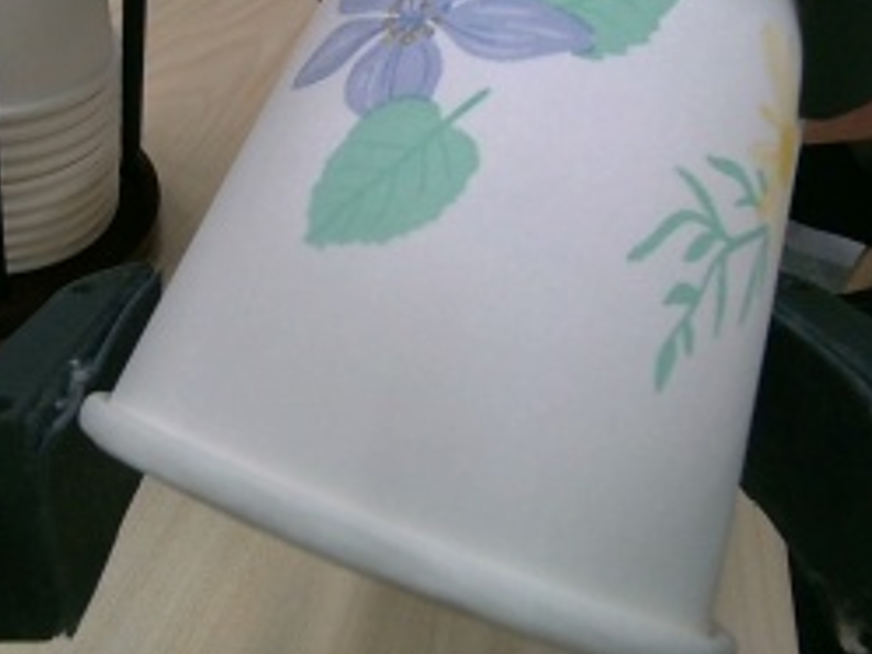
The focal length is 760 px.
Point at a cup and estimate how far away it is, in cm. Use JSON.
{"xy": [492, 190], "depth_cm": 5.0}
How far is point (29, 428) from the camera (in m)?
0.062
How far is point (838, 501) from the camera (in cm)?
6.5
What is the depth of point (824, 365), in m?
0.066
